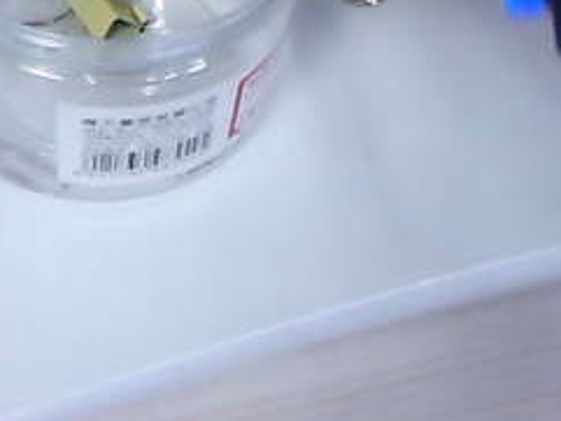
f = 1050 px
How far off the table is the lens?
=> It's 25.6 centimeters up.
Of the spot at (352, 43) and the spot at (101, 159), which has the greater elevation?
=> It's the spot at (101, 159).
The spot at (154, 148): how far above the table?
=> Its height is 2.6 centimeters.
